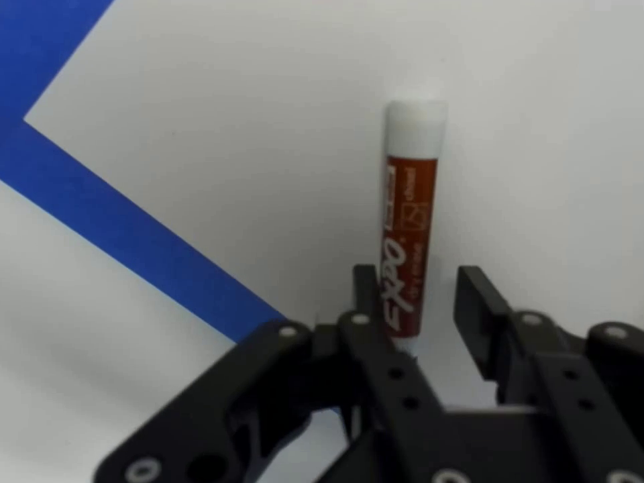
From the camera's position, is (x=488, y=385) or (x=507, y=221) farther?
(x=488, y=385)

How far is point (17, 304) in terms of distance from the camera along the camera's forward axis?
0.185m

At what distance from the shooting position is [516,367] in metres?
0.113

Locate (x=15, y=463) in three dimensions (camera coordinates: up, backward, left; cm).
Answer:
(-10.0, -22.2, 13.8)

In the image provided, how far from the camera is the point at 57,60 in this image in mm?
150

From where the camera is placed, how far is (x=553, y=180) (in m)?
0.179

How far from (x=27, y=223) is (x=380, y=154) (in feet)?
0.407

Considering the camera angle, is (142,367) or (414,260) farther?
(142,367)

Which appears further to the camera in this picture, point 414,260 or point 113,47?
point 414,260

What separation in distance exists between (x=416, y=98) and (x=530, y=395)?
0.101 metres

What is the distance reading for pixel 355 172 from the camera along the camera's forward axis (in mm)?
172

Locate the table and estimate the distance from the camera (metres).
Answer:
(227, 87), 0.157 metres

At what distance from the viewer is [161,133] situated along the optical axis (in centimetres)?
16.1

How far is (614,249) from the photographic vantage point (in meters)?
0.194

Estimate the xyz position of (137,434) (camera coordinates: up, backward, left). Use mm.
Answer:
(-34, -88, 33)

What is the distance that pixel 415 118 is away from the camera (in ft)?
0.527

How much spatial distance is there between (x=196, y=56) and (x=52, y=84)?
4.5 centimetres

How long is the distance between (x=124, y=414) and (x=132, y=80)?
141mm
